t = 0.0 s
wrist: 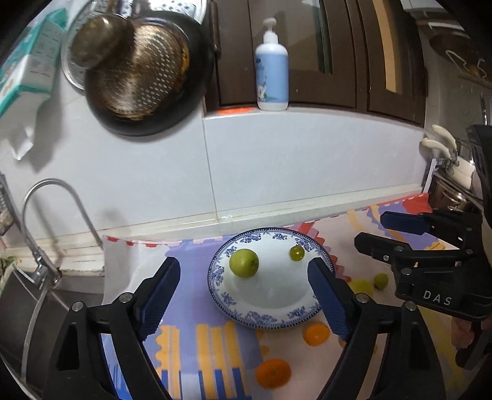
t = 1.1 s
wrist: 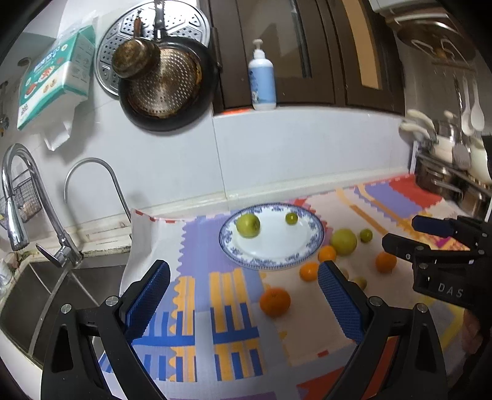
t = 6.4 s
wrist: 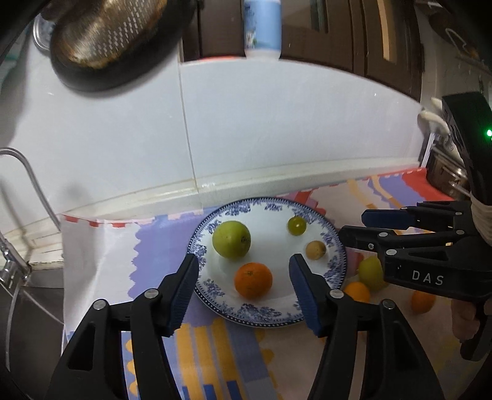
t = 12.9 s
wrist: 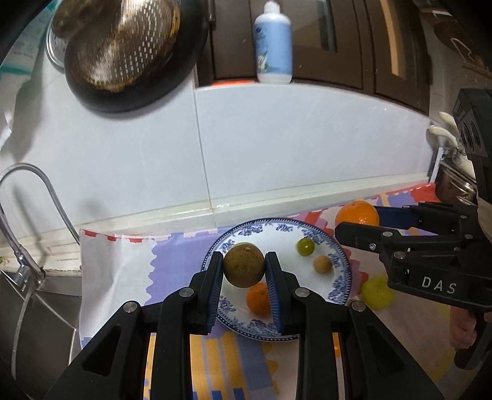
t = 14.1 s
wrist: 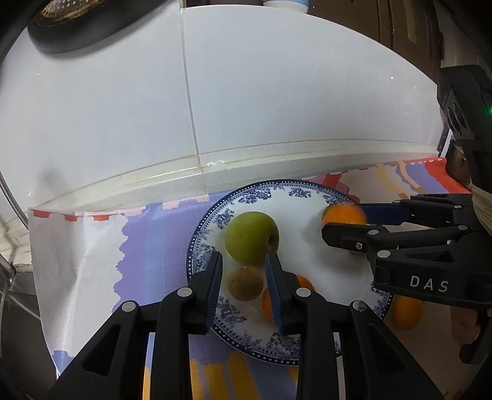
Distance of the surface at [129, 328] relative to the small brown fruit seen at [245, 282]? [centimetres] 9.9 centimetres
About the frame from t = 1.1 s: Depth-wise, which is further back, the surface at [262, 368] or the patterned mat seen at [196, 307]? the patterned mat seen at [196, 307]
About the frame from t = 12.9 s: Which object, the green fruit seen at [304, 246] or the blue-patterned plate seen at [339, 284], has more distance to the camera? the green fruit
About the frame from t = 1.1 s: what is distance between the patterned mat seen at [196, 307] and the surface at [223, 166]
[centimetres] 31.6 centimetres
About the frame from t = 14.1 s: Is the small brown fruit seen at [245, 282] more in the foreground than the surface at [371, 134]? yes
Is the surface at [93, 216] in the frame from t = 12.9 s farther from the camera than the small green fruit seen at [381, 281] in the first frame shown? yes
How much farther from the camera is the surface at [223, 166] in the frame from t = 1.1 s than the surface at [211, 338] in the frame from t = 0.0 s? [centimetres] 22.2 centimetres
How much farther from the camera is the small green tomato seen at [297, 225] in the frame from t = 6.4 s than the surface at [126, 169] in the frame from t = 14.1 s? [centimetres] 5.9 centimetres
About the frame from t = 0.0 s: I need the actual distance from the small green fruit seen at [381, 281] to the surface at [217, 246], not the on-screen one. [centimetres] 31.9 centimetres
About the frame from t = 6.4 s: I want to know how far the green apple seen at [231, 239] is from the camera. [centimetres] 22.4 centimetres
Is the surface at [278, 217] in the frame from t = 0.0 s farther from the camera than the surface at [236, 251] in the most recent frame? yes
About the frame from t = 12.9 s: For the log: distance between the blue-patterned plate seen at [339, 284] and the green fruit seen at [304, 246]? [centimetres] 7.9 centimetres
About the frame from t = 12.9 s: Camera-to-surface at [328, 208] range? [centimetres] 36.7 centimetres
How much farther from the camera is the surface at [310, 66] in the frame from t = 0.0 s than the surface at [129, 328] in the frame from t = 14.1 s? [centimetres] 26.7 centimetres
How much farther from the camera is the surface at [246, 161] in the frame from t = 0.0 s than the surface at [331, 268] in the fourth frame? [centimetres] 9.0 centimetres
